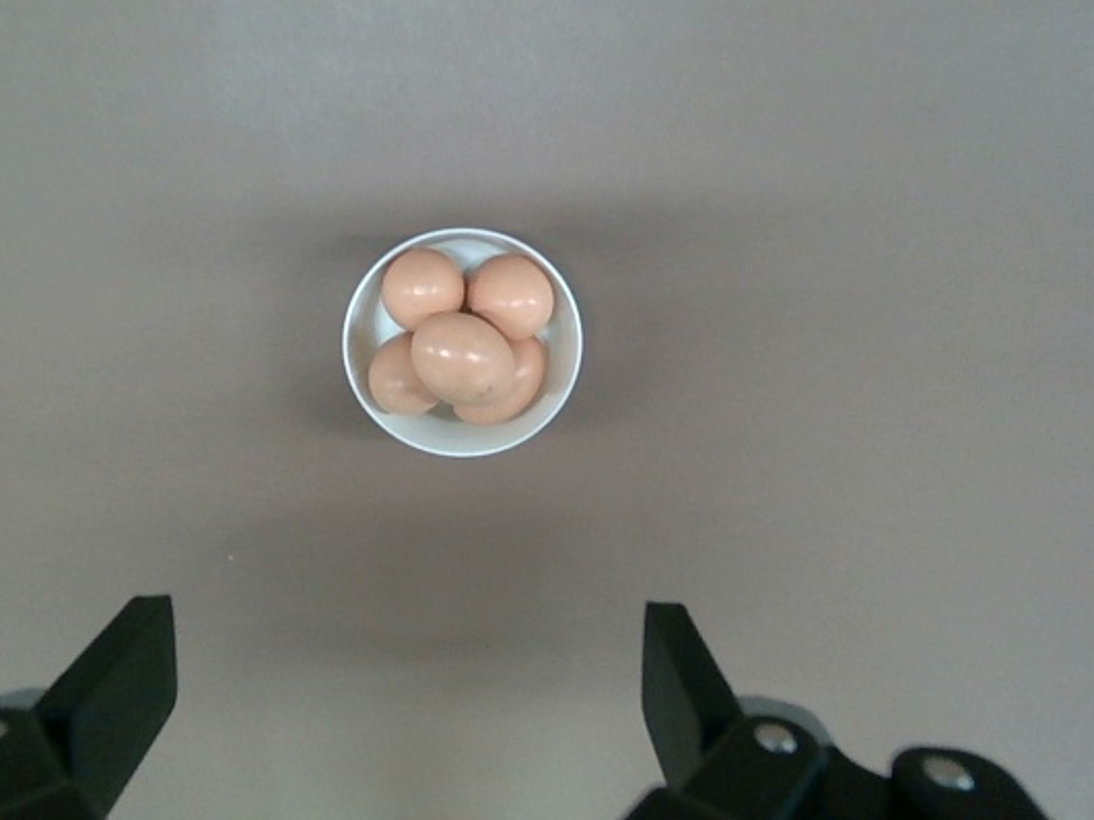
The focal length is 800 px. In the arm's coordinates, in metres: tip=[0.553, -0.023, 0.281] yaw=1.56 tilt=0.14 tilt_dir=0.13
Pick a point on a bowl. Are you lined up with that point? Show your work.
Bowl: pixel (458, 343)
Spot straight below the gripper: (431, 345)
Offset right in the image ~ 0.012 m
Offset up in the image ~ 0.000 m
Image right, in the arm's axes = (cos(yaw), sin(yaw)) = (cos(1.56), sin(1.56)) = (0.011, 1.000)
Image up, in the arm's axes = (-sin(yaw), cos(yaw)) = (-1.000, 0.011)
Move = offset right * image right + offset up * image up = 0.012 * (0.011, 1.000) + 0.000 * (-1.000, 0.011) = (0.000, 0.012) m
New position = tip + move = (0.553, -0.023) + (0.000, 0.012) = (0.553, -0.011) m
Distance to move = sqrt(0.000**2 + 0.012**2) = 0.012 m
Lined up (within 0.02 m)? 0.012 < 0.02, so yes
